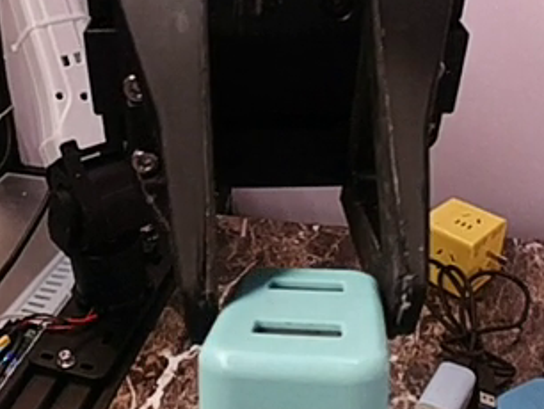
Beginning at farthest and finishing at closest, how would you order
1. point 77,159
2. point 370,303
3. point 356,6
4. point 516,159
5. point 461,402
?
point 516,159
point 77,159
point 461,402
point 356,6
point 370,303

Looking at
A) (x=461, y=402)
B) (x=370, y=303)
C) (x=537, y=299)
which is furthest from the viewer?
(x=537, y=299)

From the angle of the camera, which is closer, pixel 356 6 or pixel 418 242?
pixel 418 242

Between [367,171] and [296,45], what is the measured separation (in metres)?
0.037

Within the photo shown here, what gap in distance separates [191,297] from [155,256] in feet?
1.497

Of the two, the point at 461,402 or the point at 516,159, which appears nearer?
the point at 461,402

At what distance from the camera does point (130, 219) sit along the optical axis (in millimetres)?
435

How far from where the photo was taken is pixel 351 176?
0.157 meters

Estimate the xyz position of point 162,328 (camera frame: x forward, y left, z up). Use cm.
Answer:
(48.9, 8.9, -10.2)

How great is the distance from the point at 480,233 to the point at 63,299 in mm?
364

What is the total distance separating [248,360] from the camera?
7.7cm

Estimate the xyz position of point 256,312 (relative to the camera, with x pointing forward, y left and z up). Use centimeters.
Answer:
(9.1, 0.2, -1.6)

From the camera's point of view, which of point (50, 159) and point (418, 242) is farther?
point (50, 159)

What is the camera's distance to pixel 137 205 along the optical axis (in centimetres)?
43.5

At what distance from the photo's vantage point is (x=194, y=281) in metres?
0.095

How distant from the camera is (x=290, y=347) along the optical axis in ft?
0.261

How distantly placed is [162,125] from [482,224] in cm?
44.4

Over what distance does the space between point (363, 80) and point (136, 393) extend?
13.86 inches

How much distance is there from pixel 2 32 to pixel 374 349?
0.695 metres

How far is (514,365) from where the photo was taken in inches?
17.16

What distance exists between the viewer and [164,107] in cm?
11.0

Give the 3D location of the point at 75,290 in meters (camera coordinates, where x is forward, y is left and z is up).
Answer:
(0.497, 0.166, -0.075)

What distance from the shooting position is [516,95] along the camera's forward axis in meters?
0.564
